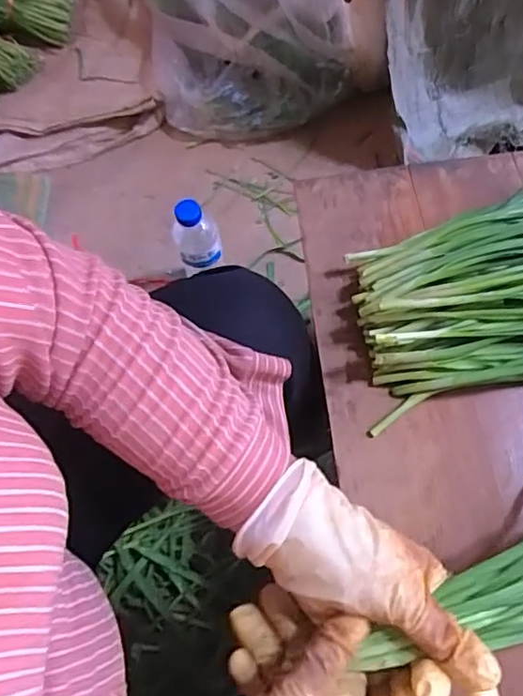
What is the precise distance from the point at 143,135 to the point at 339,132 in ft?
1.18

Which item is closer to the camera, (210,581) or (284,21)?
(210,581)

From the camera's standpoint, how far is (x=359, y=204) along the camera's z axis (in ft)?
1.80

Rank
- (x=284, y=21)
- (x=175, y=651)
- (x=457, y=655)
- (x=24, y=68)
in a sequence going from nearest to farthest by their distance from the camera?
(x=457, y=655), (x=175, y=651), (x=284, y=21), (x=24, y=68)

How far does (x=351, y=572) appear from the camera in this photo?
339 millimetres

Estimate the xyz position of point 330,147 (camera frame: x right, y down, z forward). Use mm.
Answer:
(132, -387, 1054)

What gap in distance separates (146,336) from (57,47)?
1003 mm

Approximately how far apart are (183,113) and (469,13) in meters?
0.51

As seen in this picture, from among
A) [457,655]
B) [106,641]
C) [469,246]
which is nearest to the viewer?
[457,655]

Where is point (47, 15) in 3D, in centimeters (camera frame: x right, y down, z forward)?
(-40.1, -62.8, 105.4)

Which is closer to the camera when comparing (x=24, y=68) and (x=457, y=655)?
(x=457, y=655)

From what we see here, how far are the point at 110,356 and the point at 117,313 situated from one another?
2.4 centimetres

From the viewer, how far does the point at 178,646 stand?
69.3 cm

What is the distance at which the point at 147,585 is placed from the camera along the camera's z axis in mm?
704

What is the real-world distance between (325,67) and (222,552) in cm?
75.9

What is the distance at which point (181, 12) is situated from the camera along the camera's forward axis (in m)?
1.00

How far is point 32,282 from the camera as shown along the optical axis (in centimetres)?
30.0

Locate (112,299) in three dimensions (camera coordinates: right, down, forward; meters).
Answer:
(-0.081, -0.029, 0.329)

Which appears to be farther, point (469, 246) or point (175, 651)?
point (175, 651)

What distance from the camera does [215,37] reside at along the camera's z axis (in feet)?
3.16

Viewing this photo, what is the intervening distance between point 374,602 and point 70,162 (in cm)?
92.1

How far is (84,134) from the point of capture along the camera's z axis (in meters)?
1.02

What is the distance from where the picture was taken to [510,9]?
747 millimetres
